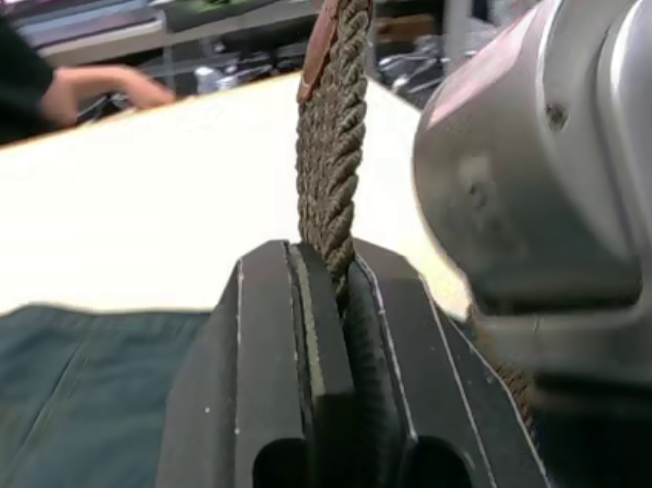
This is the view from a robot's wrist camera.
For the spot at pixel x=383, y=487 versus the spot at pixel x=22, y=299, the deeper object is the spot at pixel x=22, y=299.
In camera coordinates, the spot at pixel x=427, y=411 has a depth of 6 cm.
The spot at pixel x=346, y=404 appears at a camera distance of 6 cm.
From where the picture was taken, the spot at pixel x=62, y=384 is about 29 cm away.
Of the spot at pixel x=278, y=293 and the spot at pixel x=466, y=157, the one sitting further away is the spot at pixel x=466, y=157.
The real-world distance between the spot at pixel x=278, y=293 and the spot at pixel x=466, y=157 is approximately 9 cm.
